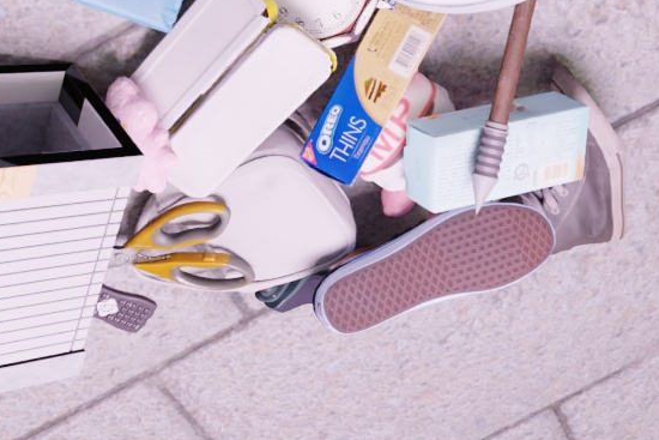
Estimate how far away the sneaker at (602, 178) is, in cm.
112.3
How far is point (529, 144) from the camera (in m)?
0.98
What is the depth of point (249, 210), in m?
1.03
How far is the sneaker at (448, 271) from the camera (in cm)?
107.4
